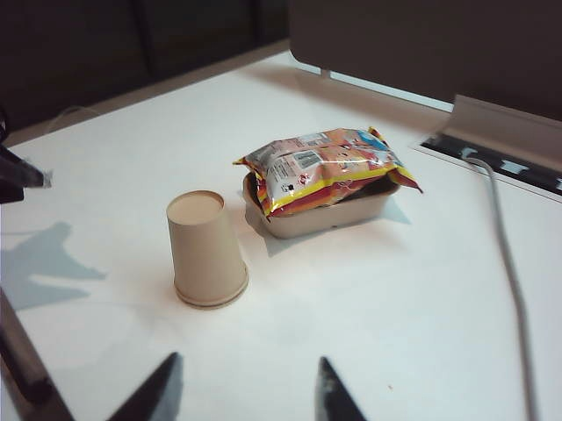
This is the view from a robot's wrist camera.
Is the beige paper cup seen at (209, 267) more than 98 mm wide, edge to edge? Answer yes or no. No
